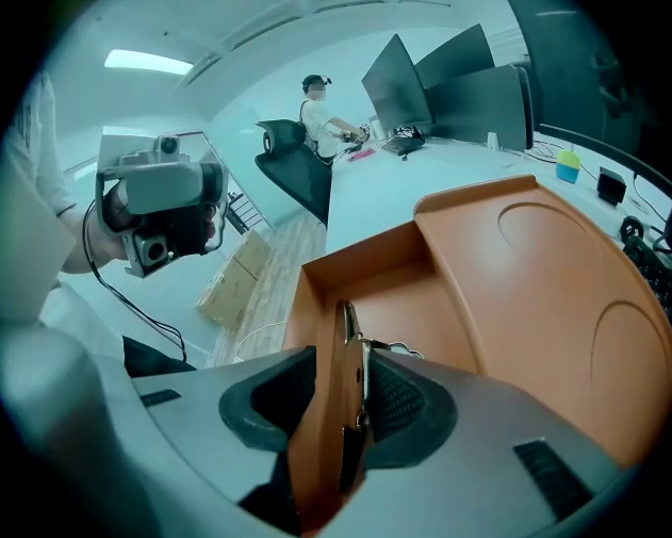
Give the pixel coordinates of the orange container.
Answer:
(506, 274)

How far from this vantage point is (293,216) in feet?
10.488

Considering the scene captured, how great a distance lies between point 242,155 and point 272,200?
3.378 ft

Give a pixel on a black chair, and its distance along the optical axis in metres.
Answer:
(294, 166), 0.638 metres

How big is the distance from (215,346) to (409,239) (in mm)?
2149

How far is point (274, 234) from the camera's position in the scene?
2.990 meters

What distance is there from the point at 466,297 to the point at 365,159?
96.4 centimetres

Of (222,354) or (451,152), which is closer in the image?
(451,152)

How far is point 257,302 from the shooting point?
1.686 m

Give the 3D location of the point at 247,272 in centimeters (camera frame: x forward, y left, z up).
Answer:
(189.7, 112.3, -4.1)

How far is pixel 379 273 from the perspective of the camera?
18.5 centimetres

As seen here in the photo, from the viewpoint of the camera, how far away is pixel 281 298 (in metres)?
1.539

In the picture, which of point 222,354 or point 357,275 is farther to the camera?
point 222,354

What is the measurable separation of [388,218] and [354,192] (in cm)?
23.9

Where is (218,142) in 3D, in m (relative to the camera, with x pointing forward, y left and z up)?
(2.044, 2.097, 2.261)

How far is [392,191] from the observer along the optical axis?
1.249 feet

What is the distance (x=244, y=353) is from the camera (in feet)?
4.049

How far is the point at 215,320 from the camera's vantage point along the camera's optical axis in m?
1.391

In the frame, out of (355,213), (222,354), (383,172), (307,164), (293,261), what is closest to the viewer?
(355,213)
